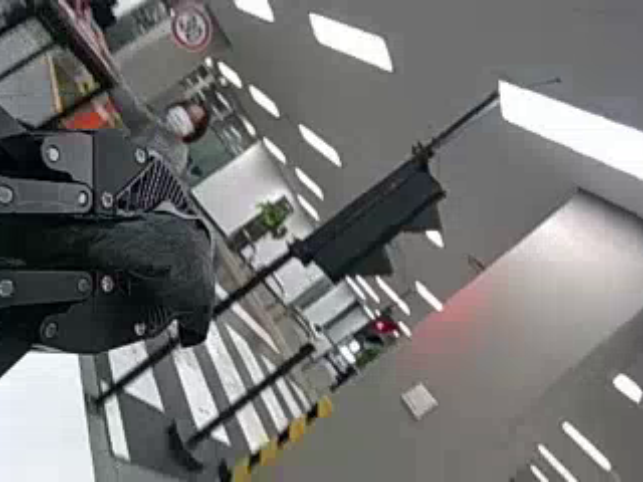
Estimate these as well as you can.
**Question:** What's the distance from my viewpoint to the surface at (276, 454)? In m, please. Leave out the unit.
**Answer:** 2.26

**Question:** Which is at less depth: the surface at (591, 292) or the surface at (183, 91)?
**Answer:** surface at (591, 292)

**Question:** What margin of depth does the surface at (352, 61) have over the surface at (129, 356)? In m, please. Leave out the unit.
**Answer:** 1.68

